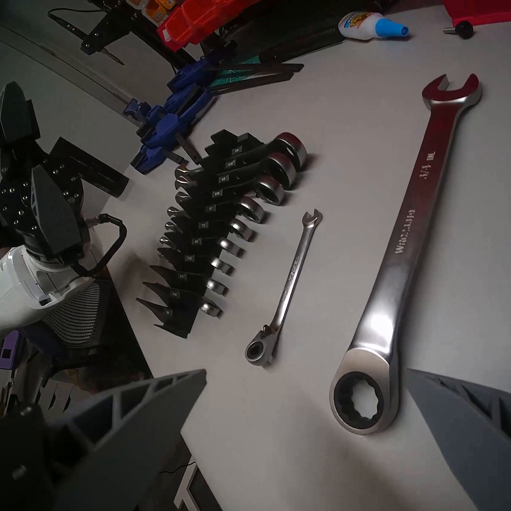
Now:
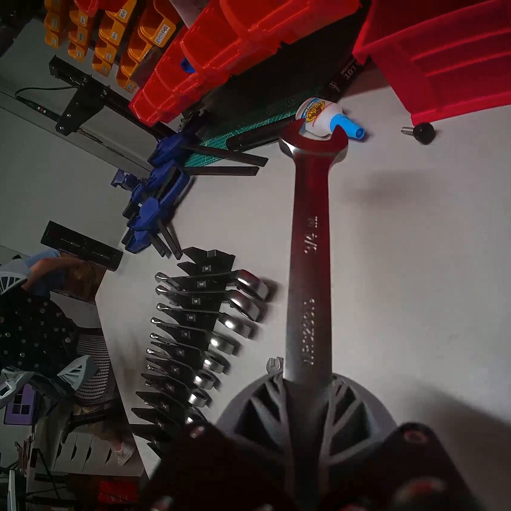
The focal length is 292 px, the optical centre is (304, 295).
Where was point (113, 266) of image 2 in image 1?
[117, 192]
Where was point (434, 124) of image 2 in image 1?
[474, 27]
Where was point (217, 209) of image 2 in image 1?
[244, 114]
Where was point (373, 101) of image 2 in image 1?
[415, 16]
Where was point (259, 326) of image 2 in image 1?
[292, 193]
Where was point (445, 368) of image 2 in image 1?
[494, 183]
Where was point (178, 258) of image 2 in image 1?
[197, 163]
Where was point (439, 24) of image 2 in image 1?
out of view
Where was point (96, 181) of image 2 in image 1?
[98, 127]
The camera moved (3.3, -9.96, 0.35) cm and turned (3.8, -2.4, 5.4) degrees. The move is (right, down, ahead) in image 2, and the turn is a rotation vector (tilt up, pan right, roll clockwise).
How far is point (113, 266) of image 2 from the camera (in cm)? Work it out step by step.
Same point in image 1: (117, 192)
Lens distortion: too large to triangulate
Depth by eye ≈ 73.5 cm
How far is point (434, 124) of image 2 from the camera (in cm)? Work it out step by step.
Same point in image 1: (474, 27)
Lens distortion: too large to triangulate
Depth by eye ≈ 20.1 cm
